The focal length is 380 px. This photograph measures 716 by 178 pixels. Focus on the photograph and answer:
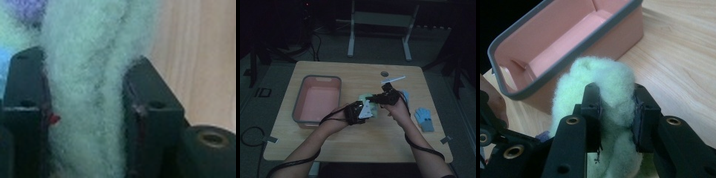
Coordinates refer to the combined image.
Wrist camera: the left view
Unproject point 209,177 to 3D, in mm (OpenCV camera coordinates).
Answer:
(14, 14, 66)

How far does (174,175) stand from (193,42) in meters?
0.170

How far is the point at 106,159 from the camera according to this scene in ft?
0.288

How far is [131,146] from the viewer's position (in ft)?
0.274

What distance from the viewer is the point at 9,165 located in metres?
0.061

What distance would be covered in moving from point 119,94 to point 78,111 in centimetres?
1.1

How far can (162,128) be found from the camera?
7.8cm

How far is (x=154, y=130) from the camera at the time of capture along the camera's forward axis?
3.06 inches

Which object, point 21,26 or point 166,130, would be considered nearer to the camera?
point 166,130

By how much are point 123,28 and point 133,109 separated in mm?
21

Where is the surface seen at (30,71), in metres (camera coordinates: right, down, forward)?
(-0.021, -0.004, 0.085)

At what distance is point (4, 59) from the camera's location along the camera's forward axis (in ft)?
0.306

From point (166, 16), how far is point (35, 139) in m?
0.193

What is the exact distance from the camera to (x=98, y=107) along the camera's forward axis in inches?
3.44

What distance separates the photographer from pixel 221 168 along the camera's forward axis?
69 millimetres

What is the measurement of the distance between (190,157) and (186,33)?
0.181m

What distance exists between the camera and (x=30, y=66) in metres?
0.088

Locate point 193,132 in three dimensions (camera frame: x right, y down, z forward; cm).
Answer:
(1.4, 0.8, 7.8)
